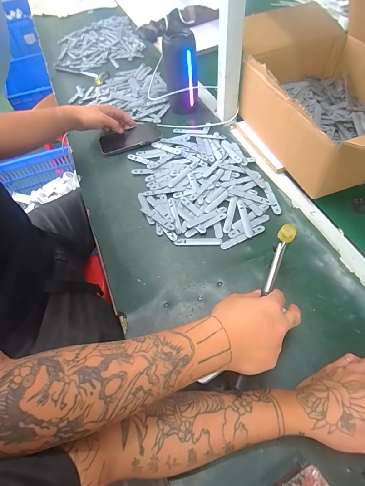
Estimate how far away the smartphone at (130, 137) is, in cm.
73.4
